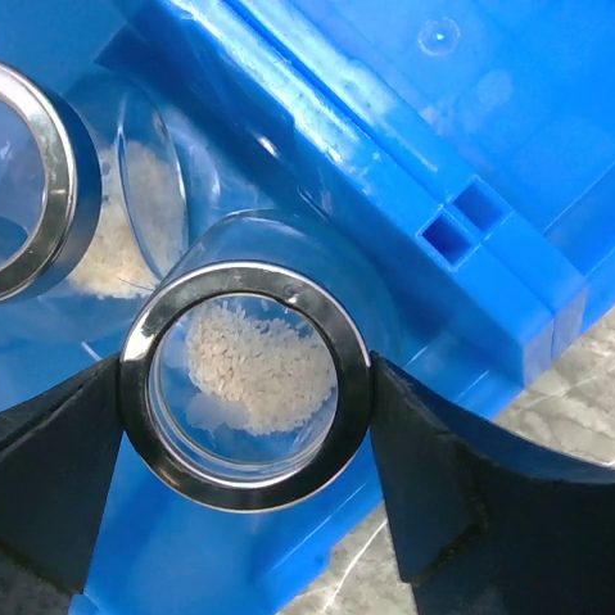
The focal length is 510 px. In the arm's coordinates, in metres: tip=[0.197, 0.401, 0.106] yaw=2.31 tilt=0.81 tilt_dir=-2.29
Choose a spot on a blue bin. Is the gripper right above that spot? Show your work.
Blue bin: pixel (479, 140)
Where the gripper would land: (245, 368)
Error right in the image ≈ 0.090 m
Error up in the image ≈ 0.086 m
Image right, in the arm's axes = (cos(yaw), sin(yaw)) = (cos(2.31), sin(2.31)) = (-0.674, 0.739)
Image up, in the arm's axes = (-sin(yaw), cos(yaw)) = (-0.739, -0.674)
Move = error right × image right + error up × image up = 0.090 × (-0.674, 0.739) + 0.086 × (-0.739, -0.674) = (-0.124, 0.009) m
Goal = tip + move = (0.197, 0.401) + (-0.124, 0.009) = (0.073, 0.410) m
Length of the move = √((-0.124)² + 0.009²) = 0.124 m
Lined up (within 0.02 m)? 0.124 ≥ 0.02, so no
